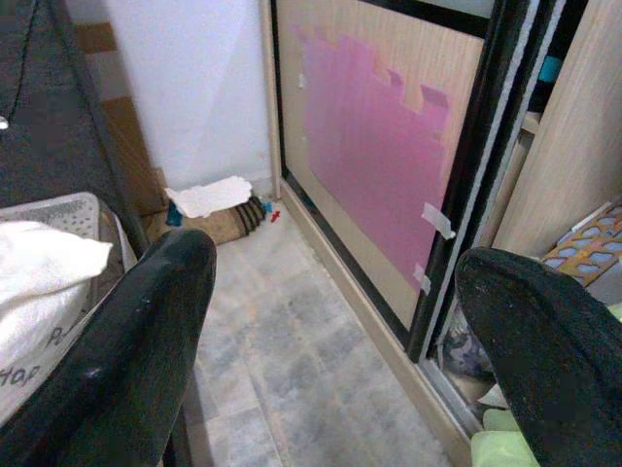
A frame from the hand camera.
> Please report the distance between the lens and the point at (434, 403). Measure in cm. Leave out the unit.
77.9
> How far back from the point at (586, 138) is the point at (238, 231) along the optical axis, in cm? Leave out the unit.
65.3
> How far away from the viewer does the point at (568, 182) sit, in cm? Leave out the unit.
64.7
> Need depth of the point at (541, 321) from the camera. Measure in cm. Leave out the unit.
7.0
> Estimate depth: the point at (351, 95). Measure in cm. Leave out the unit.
79.1
